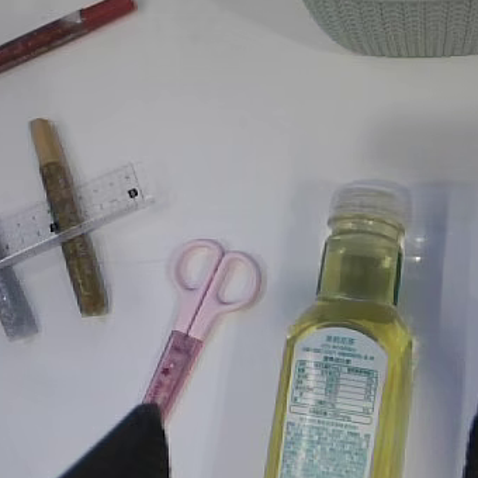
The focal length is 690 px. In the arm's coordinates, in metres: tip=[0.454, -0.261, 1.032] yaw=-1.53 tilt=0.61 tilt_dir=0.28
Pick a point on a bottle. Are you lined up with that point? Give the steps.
Bottle: pixel (339, 430)
Going straight down, the gripper lands at: (375, 404)
Error right in the image: about -0.015 m
Error up in the image: about -0.011 m
Image right, in the arm's axes = (cos(yaw), sin(yaw)) = (cos(-1.53), sin(-1.53)) = (0.041, -0.999)
Image up, in the arm's axes = (-sin(yaw), cos(yaw)) = (0.999, 0.041)
Move = error right * image right + error up * image up = -0.015 * (0.041, -0.999) + (-0.011) * (0.999, 0.041) = (-0.012, 0.015) m
Target = tip + move = (0.454, -0.261) + (-0.012, 0.015) = (0.442, -0.246) m
Length of the move = sqrt((-0.012)^2 + 0.015^2) = 0.019 m
Lined up (within 0.02 m)? 0.019 < 0.02, so yes
